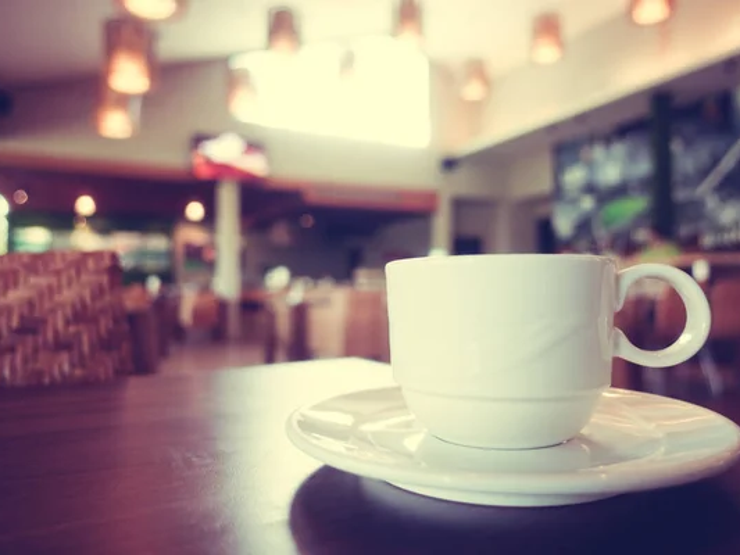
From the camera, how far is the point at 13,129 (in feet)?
25.2

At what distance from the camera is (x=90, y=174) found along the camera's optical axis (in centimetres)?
828

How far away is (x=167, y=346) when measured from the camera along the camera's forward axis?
23.1 ft

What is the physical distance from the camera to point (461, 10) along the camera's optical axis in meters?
7.55

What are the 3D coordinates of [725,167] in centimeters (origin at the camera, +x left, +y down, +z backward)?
(-367, -114, -626)

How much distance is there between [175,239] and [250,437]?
12043 millimetres

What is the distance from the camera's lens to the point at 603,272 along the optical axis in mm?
433

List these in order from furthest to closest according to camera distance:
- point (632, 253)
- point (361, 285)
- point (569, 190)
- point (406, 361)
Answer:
point (569, 190) > point (632, 253) > point (361, 285) > point (406, 361)

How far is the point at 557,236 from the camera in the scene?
29.2ft

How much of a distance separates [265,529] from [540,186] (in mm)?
9891

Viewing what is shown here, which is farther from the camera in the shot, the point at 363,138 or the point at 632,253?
the point at 363,138

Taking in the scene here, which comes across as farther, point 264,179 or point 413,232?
point 413,232

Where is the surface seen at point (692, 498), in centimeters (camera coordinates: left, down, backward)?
(-20, 14, -38)

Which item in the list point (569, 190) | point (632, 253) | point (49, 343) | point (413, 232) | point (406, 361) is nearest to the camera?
point (406, 361)

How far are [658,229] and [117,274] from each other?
612 cm

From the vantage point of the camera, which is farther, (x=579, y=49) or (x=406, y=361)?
(x=579, y=49)

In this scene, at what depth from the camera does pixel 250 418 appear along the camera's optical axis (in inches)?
24.5

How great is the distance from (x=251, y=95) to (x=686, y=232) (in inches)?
192

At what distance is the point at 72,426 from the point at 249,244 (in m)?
12.9

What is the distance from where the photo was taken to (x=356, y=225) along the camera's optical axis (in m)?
12.9

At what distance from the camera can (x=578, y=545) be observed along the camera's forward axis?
30 cm

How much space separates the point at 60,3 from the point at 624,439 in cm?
652

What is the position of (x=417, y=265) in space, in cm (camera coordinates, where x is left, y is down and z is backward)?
(-3, -1, -44)
